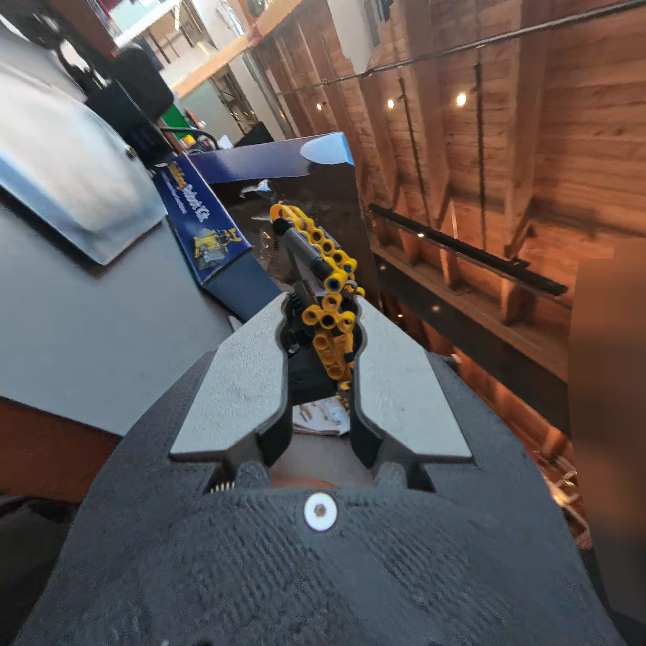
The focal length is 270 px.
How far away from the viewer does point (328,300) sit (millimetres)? 121 millimetres
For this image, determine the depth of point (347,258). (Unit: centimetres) 14.0 centimetres
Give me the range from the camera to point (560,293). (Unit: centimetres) 303.3 centimetres
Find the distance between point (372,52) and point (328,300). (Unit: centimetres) 360.0 centimetres
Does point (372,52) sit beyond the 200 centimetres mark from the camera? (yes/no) yes
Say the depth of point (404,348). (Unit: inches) 3.7 inches
